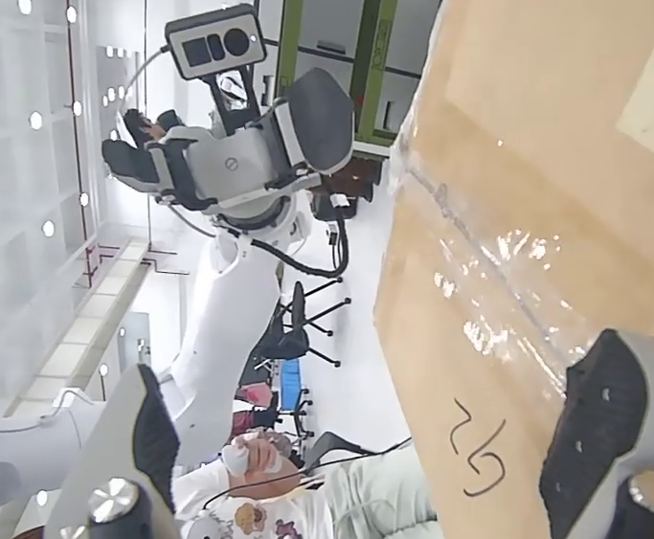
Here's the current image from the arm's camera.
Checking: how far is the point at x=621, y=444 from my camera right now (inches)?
2.8 in

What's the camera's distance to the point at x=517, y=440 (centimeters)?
13.8 cm

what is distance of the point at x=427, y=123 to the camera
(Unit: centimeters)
22.6 cm

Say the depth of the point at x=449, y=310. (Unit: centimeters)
19.7 cm

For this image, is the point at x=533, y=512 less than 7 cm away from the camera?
No

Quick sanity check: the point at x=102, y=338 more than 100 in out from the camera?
Yes

